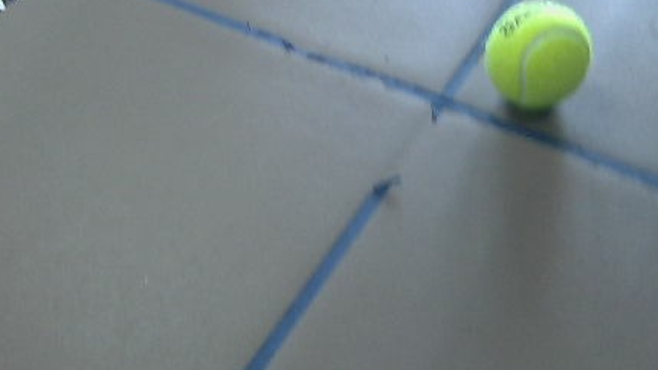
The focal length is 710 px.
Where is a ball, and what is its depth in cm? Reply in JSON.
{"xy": [539, 43], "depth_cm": 45.8}
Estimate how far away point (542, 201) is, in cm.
45.0
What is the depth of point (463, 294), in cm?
41.3
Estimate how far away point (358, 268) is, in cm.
43.1
